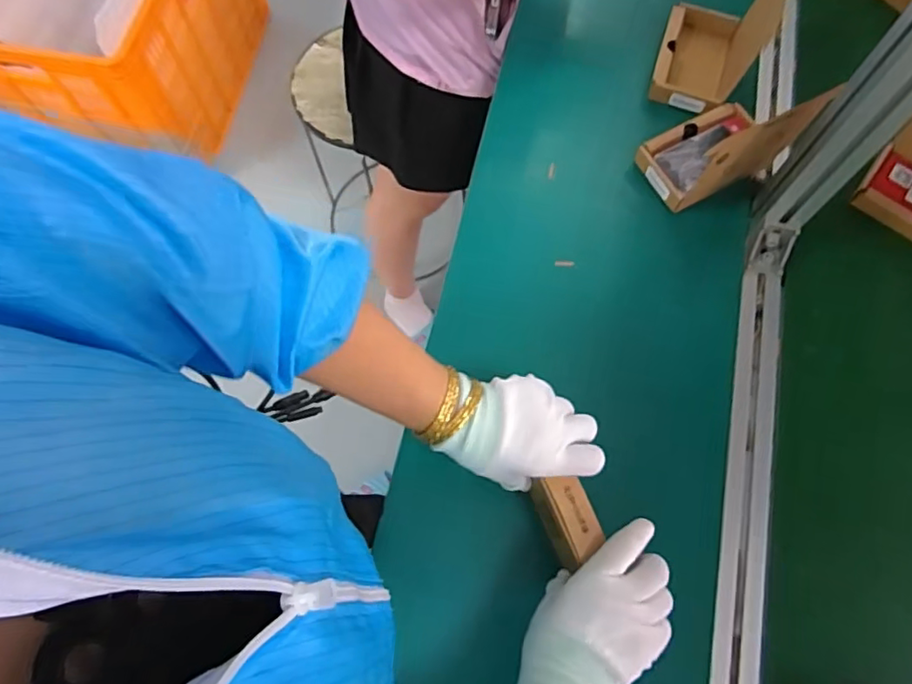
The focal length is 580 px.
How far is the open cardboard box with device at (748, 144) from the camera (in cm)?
59.4
